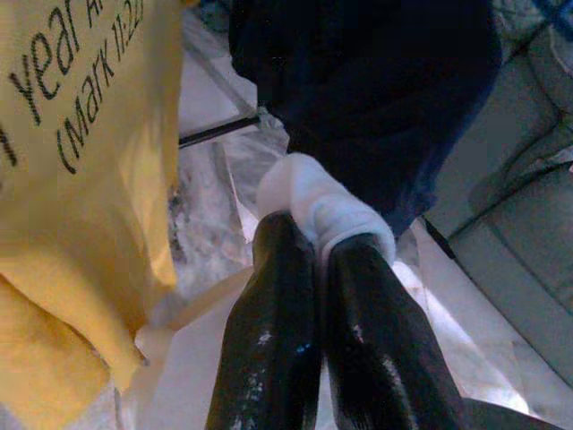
Camera-to-spot at (256, 119) range?
=> about 99 cm
depth of the spot at (341, 301)
=> about 7 cm
What's farther from the viewpoint: the spot at (521, 184) or the spot at (228, 168)?
=> the spot at (228, 168)
Estimate the extra distance from the camera to the spot at (537, 349) compared with the spot at (240, 319).
=> about 84 cm
Please compute the straight-line distance between the spot at (256, 119) and the spot at (240, 319).
=> about 97 cm
what is distance of the spot at (89, 331) to the camera
=> about 21 cm
